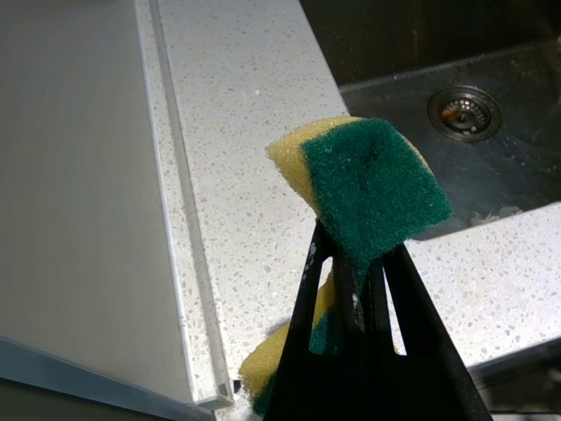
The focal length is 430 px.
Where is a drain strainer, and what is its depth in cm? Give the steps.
Location: (465, 113)
Endpoints: (428, 114), (501, 114)
Size in the image = 501 - 428 = 73 px
True size ≈ 11.5 cm
Distance = focal length × true size / size in the image = 430 × 11.5 / 73 = 67.7 cm
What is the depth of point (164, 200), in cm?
29.0
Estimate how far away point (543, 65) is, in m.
0.710
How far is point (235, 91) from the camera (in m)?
0.395
